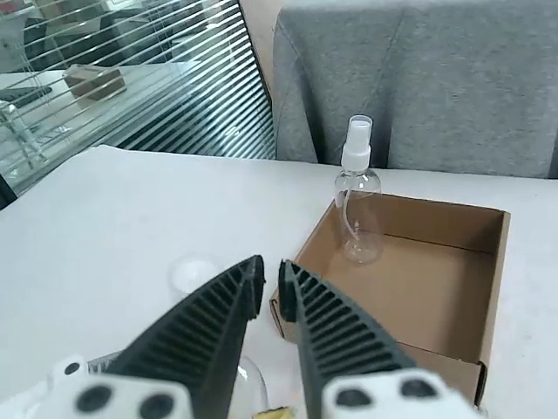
What distance separates the box at <436, 289> from the camera (centimetres)? 40.7
Please give distance of the box at <436, 289> from the spot at <292, 65>. In centimetres, please. 35.7
Depth-wise, how much farther is the spot at <476, 111> than the spot at <534, 388> (centimetres)? 16.8
Please give distance of the spot at <278, 49> from the spot at <51, 196>. In centimetres, please. 47.2
The spot at <51, 196> vs the spot at <278, 49>: how much deeper into the scene is the first (centimetres)? 13.6
depth of the spot at <323, 135>
In centimetres, please. 63.7
Depth estimate for the spot at <292, 65>, please. In centimetres, please. 56.0
